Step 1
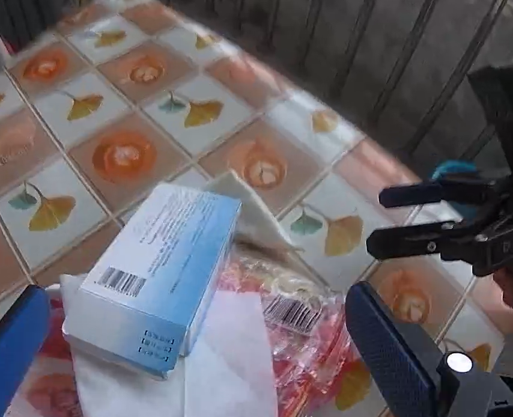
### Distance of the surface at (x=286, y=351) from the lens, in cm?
Approx. 22.0 centimetres.

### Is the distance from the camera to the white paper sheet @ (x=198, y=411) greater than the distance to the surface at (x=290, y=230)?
No.

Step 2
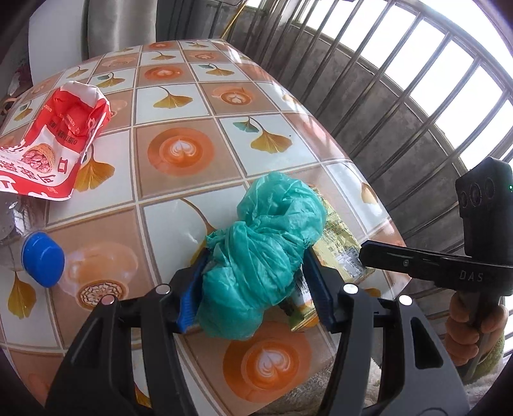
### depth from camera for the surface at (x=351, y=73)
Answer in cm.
Approx. 76.4 centimetres.

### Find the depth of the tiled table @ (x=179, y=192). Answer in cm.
Approx. 15.3 centimetres.

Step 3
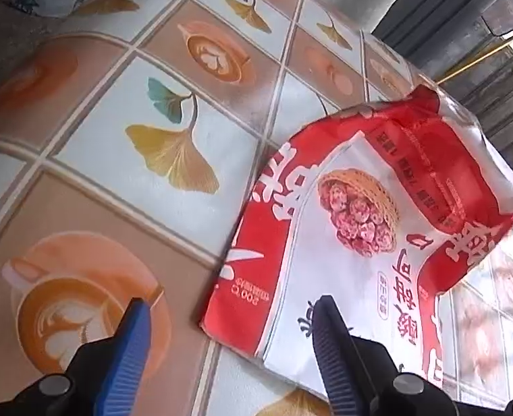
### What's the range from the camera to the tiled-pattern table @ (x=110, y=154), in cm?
Approx. 17.4 centimetres.

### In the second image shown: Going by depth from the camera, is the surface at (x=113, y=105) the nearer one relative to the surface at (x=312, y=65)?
Yes.

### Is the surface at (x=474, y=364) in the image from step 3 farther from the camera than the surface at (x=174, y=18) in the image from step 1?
No.

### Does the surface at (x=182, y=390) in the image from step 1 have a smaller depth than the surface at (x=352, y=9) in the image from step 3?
Yes.

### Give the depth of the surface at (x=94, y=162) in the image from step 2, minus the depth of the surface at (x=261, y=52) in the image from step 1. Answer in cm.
-106.5 centimetres.

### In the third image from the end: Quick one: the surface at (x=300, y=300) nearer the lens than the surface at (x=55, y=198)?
Yes.

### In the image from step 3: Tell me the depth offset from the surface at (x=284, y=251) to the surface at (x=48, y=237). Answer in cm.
Approx. -7.1 centimetres.

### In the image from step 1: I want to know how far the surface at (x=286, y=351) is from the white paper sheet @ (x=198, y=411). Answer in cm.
Approx. 6.8 centimetres.

